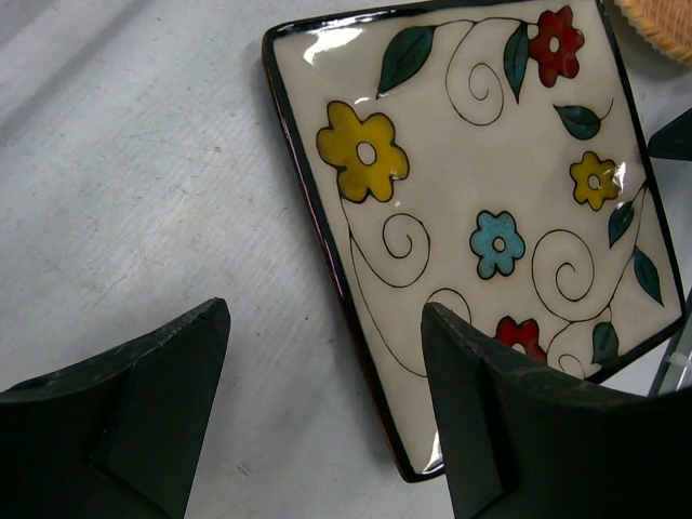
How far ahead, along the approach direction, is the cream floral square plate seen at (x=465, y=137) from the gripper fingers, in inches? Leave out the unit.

4.2

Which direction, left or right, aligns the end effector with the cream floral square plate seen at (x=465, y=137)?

right

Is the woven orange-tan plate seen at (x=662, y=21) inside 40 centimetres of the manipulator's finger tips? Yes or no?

Yes.

